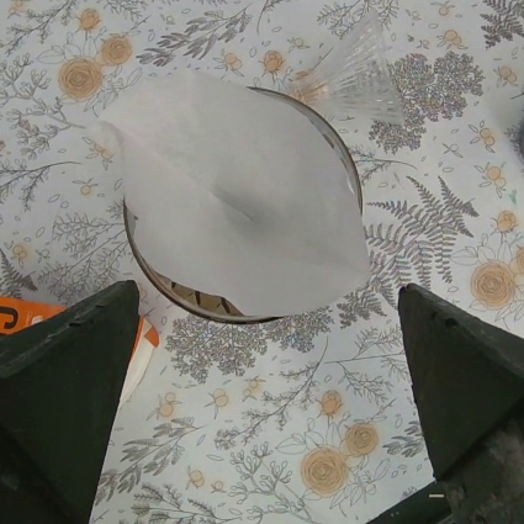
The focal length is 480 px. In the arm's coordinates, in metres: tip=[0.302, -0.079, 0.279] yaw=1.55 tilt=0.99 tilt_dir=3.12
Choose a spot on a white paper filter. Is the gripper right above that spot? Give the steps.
White paper filter: at (241, 197)
Spot straight below the gripper: (266, 294)
Offset right in the image: about -0.011 m
Offset up in the image: about 0.038 m
Image right, in the arm's axes = (cos(yaw), sin(yaw)) = (cos(1.55), sin(1.55)) = (0.021, 1.000)
Image up, in the arm's axes = (-sin(yaw), cos(yaw)) = (-1.000, 0.021)
Move = offset right * image right + offset up * image up = -0.011 * (0.021, 1.000) + 0.038 * (-1.000, 0.021) = (-0.038, -0.010) m
New position = tip + move = (0.302, -0.079) + (-0.038, -0.010) = (0.264, -0.089) m
Length of the move = sqrt((-0.038)^2 + (-0.010)^2) = 0.039 m
Lined up (within 0.02 m)? 0.039 >= 0.02, so no
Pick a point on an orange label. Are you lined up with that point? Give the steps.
Orange label: at (0, 315)
Spot straight below the gripper: (266, 294)
Offset right in the image: about -0.202 m
Offset up in the image: about -0.018 m
Image right, in the arm's axes = (cos(yaw), sin(yaw)) = (cos(1.55), sin(1.55)) = (0.021, 1.000)
Image up, in the arm's axes = (-sin(yaw), cos(yaw)) = (-1.000, 0.021)
Move = offset right * image right + offset up * image up = -0.202 * (0.021, 1.000) + (-0.018) * (-1.000, 0.021) = (0.014, -0.202) m
New position = tip + move = (0.302, -0.079) + (0.014, -0.202) = (0.316, -0.281) m
Length of the move = sqrt(0.014^2 + (-0.202)^2) = 0.202 m
Lined up (within 0.02 m)? 0.202 >= 0.02, so no
